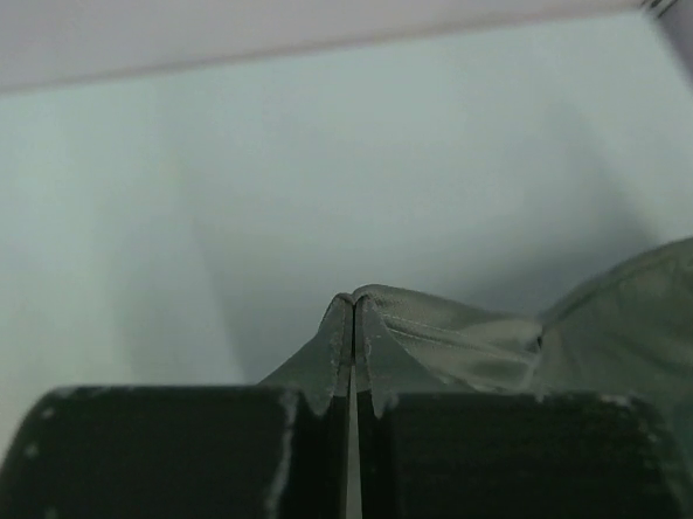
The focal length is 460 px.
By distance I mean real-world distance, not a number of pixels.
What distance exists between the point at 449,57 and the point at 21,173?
46.3 centimetres

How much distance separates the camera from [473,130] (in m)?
0.521

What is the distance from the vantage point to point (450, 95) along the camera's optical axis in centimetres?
52.8

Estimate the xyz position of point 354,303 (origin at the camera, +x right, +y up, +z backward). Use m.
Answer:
(0.003, -0.014, -0.142)

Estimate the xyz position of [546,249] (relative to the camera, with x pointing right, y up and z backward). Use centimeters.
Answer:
(22.0, 1.1, -49.5)

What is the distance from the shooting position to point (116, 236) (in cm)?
40.0

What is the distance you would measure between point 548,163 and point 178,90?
1.369ft

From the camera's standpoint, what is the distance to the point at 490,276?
47.0 centimetres

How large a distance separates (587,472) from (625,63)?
0.749 m

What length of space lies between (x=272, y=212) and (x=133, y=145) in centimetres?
14.2

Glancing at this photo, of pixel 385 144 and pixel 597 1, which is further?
pixel 597 1

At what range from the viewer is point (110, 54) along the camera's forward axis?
435mm

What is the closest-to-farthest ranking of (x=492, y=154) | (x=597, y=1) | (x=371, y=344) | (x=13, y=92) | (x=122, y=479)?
(x=122, y=479) < (x=371, y=344) < (x=13, y=92) < (x=492, y=154) < (x=597, y=1)

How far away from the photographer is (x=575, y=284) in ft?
1.610

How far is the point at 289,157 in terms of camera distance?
458 millimetres

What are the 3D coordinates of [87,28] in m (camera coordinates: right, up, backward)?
(-0.229, 0.204, -0.404)

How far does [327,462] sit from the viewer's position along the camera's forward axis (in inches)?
2.08

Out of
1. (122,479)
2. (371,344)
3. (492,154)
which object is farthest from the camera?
(492,154)

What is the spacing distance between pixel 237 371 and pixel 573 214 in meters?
0.404

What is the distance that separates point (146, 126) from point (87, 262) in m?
0.139

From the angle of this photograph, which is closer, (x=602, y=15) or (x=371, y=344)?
(x=371, y=344)

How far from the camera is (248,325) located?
403 mm

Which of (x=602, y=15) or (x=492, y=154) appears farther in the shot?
(x=602, y=15)
